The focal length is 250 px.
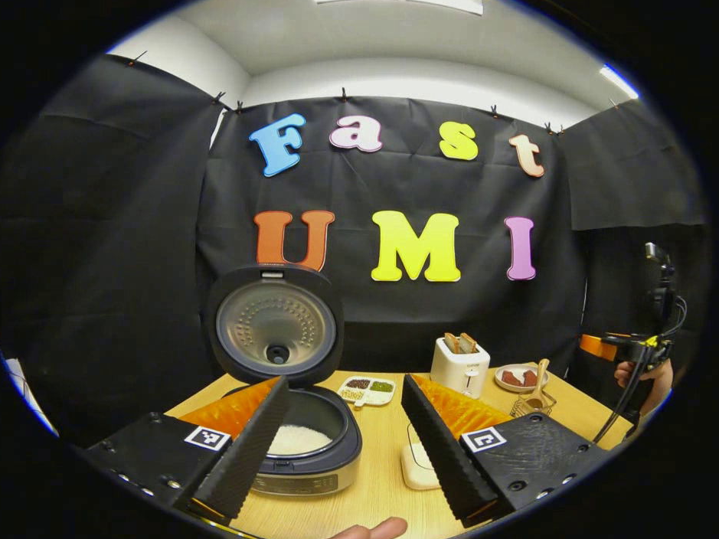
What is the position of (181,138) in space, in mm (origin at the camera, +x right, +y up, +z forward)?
(-725, 619, 653)

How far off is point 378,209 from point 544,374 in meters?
0.82

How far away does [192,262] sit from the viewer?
80.5 centimetres

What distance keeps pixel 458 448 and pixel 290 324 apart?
0.35 metres

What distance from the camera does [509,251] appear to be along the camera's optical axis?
2.841ft

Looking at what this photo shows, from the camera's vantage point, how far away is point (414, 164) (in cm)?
89.7

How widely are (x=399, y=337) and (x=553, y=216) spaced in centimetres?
95.9

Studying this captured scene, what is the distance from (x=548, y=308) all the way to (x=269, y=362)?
44.69 inches

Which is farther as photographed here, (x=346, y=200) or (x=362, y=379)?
(x=346, y=200)

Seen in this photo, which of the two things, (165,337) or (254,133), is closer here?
(165,337)

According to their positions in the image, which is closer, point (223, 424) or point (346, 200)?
point (223, 424)

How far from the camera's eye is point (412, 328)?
2.863ft

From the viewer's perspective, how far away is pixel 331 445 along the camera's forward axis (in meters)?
0.23

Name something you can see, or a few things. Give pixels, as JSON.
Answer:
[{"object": "rice cooker", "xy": [307, 451]}]

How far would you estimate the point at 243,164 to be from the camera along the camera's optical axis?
884 mm

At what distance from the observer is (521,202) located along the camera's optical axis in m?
0.87

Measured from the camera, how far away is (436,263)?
887 millimetres

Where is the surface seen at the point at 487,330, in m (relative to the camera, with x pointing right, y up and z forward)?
(0.523, -0.280, 0.872)
